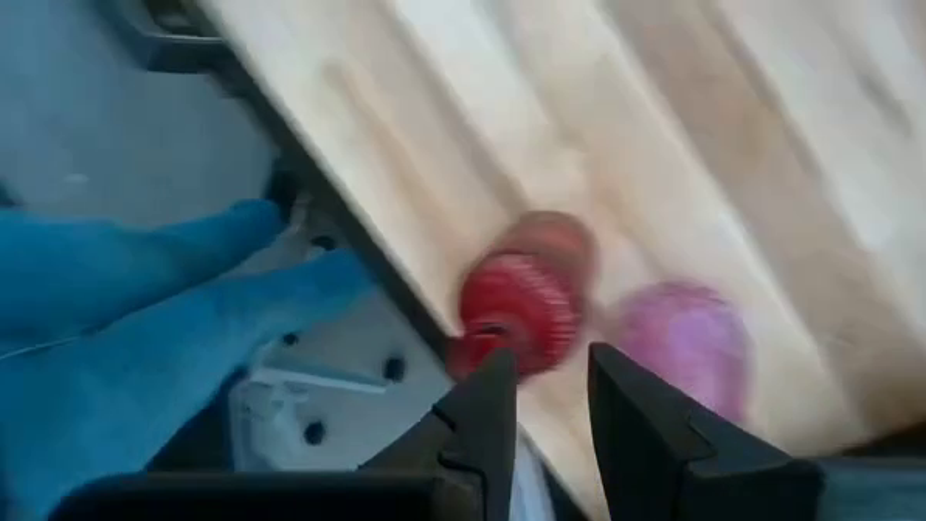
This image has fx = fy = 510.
Suppose I rotate this shot 90° counterclockwise to make it portrait. Will the pink vase at x=680, y=349 sit lower or higher in the frame than the red vase at x=518, y=310? Answer: higher
Which side of the pink vase at x=680, y=349 do I put my fingers on to slide it closer to the gripper, right or left, in the camera view? Answer: right
